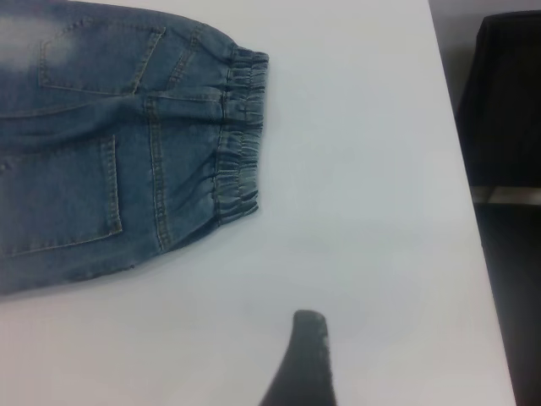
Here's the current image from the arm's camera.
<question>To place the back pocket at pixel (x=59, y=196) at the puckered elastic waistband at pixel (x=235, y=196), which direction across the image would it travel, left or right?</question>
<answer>Right</answer>
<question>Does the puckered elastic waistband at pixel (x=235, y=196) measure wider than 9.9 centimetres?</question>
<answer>Nope</answer>
